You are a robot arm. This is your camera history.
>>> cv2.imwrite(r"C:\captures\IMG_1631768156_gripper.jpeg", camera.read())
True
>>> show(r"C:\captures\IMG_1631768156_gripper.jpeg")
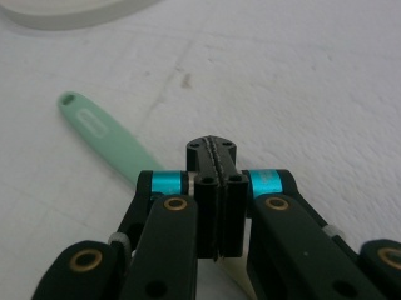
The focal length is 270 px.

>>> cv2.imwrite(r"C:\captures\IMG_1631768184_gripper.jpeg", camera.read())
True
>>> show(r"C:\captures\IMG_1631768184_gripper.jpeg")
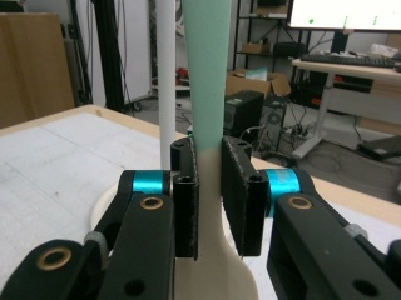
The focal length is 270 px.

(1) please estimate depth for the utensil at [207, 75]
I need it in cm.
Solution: Its depth is about 9.0cm.
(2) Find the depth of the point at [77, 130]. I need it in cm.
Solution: Close to 62.5cm.
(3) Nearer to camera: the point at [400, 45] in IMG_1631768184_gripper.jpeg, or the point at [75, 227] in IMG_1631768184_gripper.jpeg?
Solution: The point at [75, 227] in IMG_1631768184_gripper.jpeg is closer to the camera.
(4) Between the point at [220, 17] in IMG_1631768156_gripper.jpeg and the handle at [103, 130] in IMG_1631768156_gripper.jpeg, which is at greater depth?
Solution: Looks like the point at [220, 17] in IMG_1631768156_gripper.jpeg.
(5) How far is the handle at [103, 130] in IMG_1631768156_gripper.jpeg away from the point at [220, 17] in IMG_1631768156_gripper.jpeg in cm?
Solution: roughly 10.5cm
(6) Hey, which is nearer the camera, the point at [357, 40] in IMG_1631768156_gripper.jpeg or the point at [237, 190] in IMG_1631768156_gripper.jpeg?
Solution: It looks like the point at [237, 190] in IMG_1631768156_gripper.jpeg is nearer.
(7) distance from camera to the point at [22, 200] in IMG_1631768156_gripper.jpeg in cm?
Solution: Its depth is about 12.5cm.
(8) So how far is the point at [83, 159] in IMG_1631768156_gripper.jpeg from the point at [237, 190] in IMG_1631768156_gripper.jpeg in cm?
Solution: 8.9cm or so.
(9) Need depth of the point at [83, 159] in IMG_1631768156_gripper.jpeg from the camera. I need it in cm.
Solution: It's 13.3cm away.
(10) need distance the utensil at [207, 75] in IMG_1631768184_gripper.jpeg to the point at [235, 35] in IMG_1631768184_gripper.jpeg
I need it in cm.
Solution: I'd say 349.2cm.
